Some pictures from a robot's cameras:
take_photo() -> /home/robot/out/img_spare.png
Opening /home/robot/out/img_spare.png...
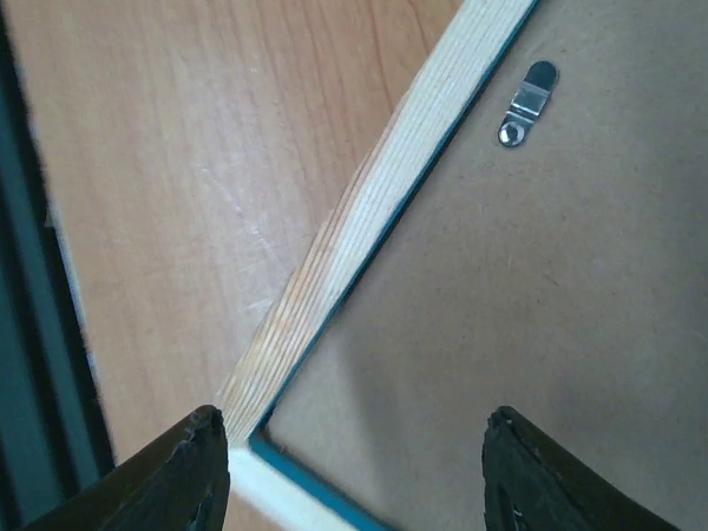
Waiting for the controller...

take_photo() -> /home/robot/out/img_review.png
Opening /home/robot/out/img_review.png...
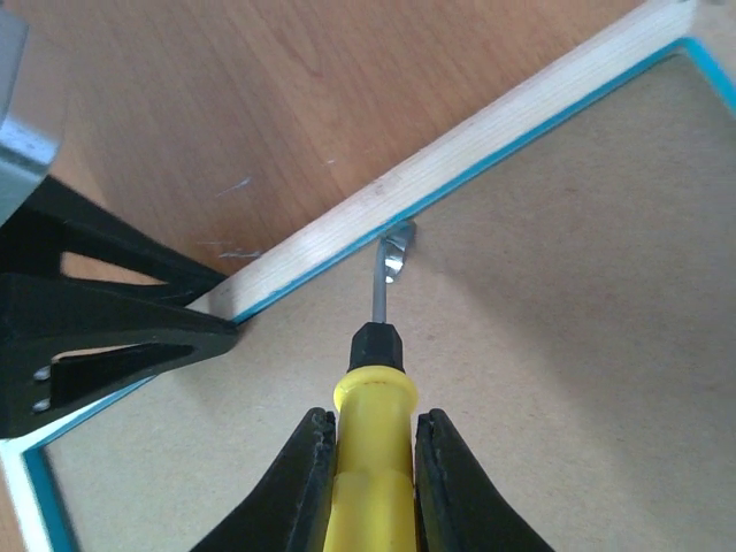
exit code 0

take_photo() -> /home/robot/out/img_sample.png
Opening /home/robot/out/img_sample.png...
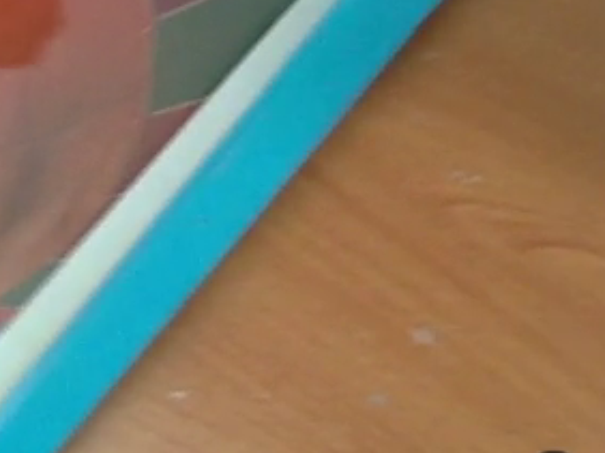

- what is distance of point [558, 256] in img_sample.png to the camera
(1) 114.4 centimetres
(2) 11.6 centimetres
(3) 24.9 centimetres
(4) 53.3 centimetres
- 3
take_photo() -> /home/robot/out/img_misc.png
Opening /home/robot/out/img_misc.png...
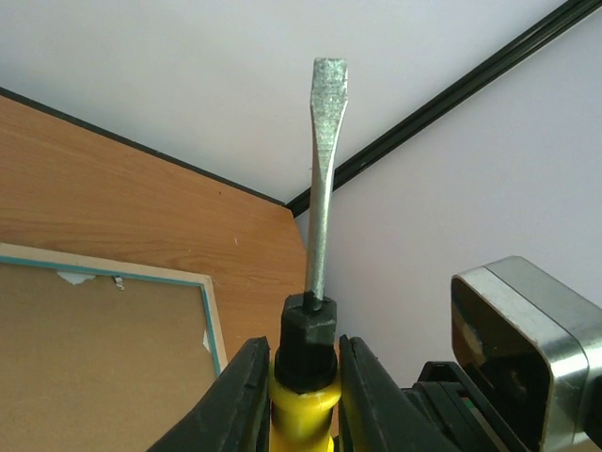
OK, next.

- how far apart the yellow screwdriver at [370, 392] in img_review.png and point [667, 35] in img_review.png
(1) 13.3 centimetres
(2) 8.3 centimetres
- 1
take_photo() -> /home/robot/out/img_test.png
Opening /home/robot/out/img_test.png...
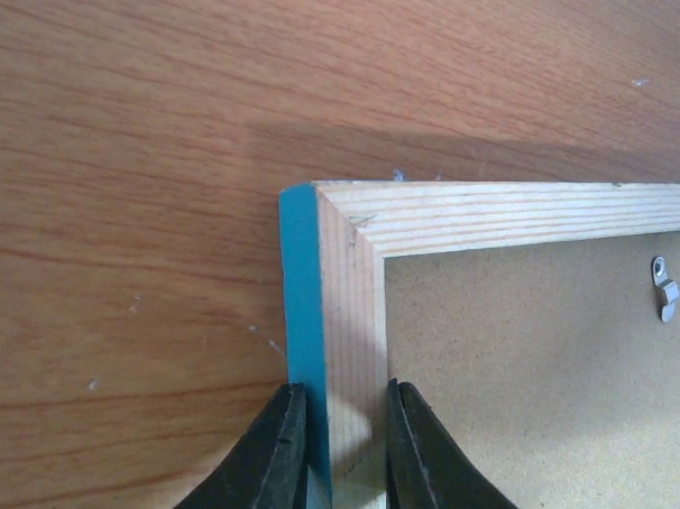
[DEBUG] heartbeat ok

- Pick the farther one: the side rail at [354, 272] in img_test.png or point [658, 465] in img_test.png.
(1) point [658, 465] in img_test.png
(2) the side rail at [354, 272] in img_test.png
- 1
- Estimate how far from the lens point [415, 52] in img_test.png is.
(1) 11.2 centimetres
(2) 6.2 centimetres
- 1
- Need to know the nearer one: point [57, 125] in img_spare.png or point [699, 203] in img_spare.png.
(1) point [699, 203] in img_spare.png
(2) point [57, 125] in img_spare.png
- 1
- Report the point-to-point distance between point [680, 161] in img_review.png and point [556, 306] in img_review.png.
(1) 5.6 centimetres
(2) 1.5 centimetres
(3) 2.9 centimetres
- 1
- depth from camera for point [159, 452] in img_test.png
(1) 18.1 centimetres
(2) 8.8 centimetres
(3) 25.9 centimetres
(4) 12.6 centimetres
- 2
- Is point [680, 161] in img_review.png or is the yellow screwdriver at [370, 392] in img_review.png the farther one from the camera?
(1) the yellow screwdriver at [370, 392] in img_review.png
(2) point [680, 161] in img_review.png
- 2
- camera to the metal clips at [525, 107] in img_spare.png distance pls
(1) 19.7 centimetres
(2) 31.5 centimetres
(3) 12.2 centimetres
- 3
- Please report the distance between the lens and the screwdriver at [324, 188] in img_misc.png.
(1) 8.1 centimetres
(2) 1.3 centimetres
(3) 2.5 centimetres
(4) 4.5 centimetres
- 1
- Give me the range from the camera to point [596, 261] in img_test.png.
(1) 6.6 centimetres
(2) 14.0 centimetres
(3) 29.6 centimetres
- 2
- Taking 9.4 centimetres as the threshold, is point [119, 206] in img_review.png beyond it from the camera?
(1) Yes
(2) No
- 1
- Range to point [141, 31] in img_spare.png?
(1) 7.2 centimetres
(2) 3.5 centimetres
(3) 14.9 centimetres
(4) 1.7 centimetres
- 3
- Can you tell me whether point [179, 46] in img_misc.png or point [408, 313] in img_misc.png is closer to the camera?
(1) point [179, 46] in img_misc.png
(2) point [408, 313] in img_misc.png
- 1
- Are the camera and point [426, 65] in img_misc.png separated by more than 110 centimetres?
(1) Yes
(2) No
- 2
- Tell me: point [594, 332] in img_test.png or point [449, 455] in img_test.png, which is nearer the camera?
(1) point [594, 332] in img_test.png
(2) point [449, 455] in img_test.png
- 2
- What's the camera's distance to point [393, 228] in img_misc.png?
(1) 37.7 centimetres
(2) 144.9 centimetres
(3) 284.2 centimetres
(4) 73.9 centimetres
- 4
